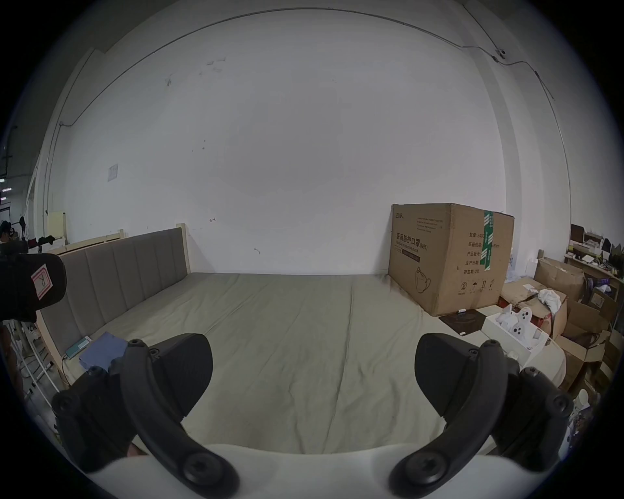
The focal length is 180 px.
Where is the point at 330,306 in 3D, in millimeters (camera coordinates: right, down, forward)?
(84, 258, 809)

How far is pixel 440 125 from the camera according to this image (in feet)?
3.357

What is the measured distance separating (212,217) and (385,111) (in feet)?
4.820

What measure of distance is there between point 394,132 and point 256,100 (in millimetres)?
1016

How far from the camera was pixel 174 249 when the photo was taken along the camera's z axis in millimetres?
1047

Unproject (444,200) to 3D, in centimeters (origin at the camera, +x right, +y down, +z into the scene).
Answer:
(103.1, -38.5, 117.0)

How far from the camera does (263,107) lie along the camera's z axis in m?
1.021

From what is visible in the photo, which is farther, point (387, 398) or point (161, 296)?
point (161, 296)

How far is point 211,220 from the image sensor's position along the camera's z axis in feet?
3.890

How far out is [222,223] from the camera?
119.1 cm

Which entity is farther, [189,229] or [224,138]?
[189,229]

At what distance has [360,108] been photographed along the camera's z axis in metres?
1.025

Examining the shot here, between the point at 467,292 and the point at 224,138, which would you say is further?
the point at 224,138

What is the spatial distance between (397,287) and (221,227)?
122.9 cm

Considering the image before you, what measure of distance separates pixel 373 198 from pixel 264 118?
0.938m

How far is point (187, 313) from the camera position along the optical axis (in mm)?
676

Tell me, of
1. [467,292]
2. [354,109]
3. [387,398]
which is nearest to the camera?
[387,398]

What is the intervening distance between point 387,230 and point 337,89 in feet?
3.588

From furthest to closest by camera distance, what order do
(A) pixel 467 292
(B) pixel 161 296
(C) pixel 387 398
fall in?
(B) pixel 161 296 > (A) pixel 467 292 > (C) pixel 387 398

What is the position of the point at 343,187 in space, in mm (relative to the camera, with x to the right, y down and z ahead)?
(206, -410, 1155)

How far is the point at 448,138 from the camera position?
104.5 centimetres

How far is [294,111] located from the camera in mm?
1033

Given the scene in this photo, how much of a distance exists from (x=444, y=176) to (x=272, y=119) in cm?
135.0
